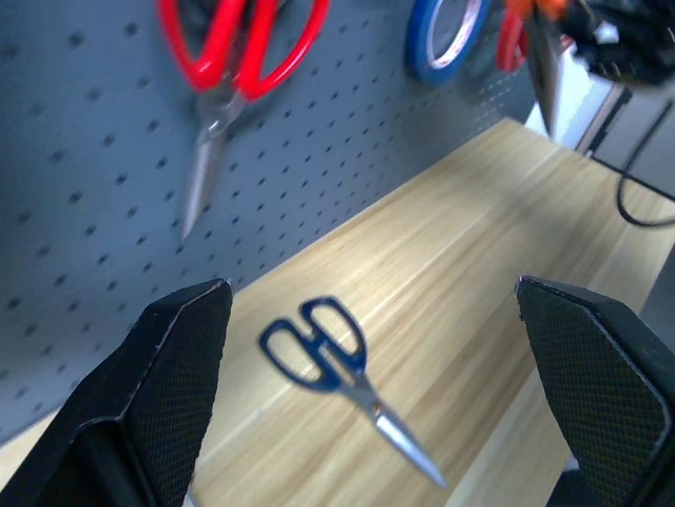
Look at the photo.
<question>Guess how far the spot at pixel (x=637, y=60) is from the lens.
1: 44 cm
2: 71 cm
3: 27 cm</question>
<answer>3</answer>
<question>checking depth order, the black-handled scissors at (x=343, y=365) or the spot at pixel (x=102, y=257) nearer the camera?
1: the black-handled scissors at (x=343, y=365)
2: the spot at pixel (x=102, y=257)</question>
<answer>2</answer>
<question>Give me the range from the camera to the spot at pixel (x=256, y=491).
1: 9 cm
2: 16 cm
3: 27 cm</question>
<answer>3</answer>
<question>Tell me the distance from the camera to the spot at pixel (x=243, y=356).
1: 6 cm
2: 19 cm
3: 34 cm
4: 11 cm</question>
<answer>3</answer>
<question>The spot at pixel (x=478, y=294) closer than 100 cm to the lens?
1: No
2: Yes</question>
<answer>2</answer>
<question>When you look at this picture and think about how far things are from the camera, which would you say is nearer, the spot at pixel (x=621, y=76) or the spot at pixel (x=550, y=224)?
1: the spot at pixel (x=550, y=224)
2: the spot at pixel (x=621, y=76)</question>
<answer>2</answer>
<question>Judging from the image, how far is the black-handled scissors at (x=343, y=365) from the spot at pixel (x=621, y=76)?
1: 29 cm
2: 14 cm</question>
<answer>1</answer>
